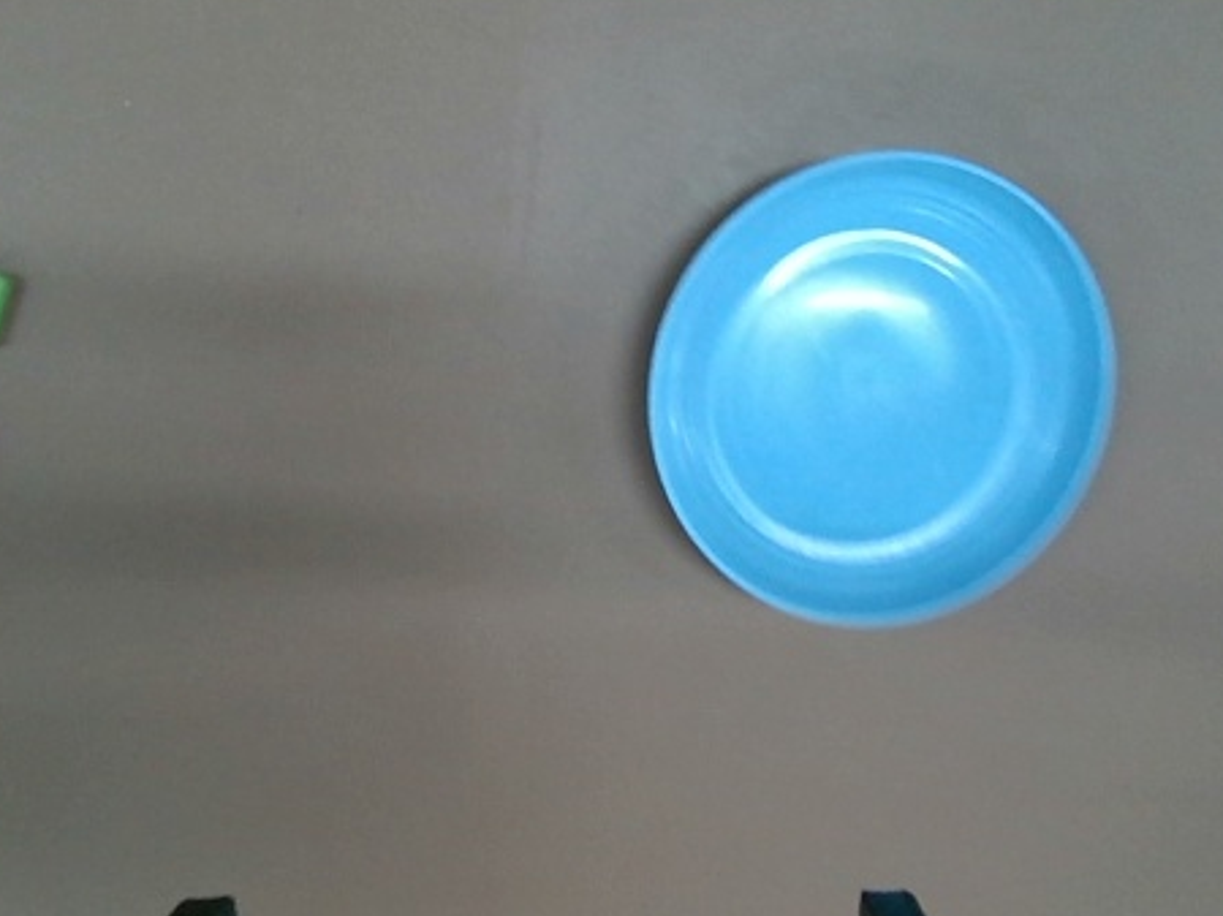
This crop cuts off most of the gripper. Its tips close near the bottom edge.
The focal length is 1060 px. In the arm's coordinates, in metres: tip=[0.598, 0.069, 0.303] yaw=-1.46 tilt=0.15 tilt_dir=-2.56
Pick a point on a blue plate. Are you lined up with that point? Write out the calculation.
Blue plate: at (879, 387)
Where the gripper would land: (537, 494)
Gap right in the picture ≈ 0.149 m
Gap up in the picture ≈ 0.045 m
Picture right, in the arm's axes = (cos(yaw), sin(yaw)) = (cos(-1.46), sin(-1.46)) = (0.111, -0.994)
Picture up, in the arm's axes = (-sin(yaw), cos(yaw)) = (0.994, 0.111)
Move = gap right × picture right + gap up × picture up = 0.149 × (0.111, -0.994) + 0.045 × (0.994, 0.111) = (0.061, -0.143) m
Target = tip + move = (0.598, 0.069) + (0.061, -0.143) = (0.659, -0.074) m
Length of the move = √(0.061² + (-0.143)²) = 0.155 m
Lined up (within 0.02 m)? 0.155 ≥ 0.02, so no
